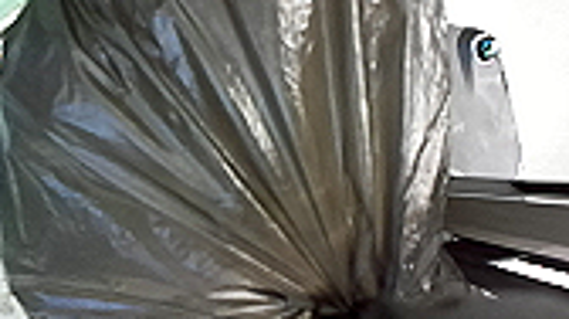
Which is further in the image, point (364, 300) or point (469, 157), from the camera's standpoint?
point (469, 157)

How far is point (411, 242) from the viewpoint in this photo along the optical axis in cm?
13.7

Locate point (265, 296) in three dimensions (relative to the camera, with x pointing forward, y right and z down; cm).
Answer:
(14.1, -0.8, 6.3)

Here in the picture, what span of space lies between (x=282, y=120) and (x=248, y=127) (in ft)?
0.048

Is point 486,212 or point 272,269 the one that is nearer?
point 272,269

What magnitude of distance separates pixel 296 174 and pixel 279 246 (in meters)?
0.032

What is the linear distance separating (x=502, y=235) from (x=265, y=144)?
7.19 inches

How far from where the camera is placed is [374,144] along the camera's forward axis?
136 millimetres

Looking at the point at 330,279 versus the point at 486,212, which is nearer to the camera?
the point at 330,279

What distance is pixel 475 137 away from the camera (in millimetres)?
543

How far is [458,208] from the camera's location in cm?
23.0

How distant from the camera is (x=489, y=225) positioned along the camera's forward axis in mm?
214

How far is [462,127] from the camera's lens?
533 mm

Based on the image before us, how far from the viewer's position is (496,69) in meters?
0.576

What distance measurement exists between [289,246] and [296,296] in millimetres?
24

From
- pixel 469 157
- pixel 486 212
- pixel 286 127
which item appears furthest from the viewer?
pixel 469 157

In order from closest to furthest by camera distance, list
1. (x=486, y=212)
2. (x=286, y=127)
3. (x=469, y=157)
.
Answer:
(x=286, y=127), (x=486, y=212), (x=469, y=157)

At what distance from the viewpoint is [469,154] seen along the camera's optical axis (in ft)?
1.744

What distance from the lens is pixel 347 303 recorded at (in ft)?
0.456

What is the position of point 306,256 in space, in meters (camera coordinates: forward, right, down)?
(0.133, 0.010, 0.042)

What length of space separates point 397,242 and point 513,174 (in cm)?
57.5

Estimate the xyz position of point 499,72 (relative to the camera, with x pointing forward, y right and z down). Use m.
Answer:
(0.579, 0.406, -0.164)

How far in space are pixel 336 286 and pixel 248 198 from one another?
55 mm
